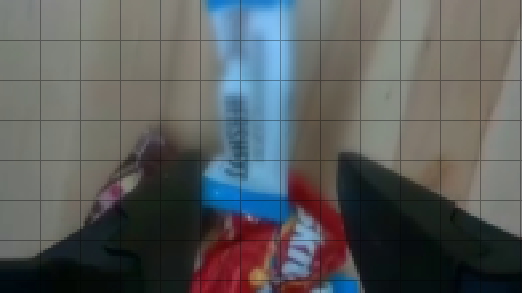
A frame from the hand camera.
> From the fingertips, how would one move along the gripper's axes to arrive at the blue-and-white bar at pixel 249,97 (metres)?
0.004 meters to the left, 0.001 meters up and 0.050 meters forward
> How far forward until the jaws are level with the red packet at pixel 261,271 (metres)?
0.030 meters
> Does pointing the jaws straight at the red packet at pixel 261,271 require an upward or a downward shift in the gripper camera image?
down
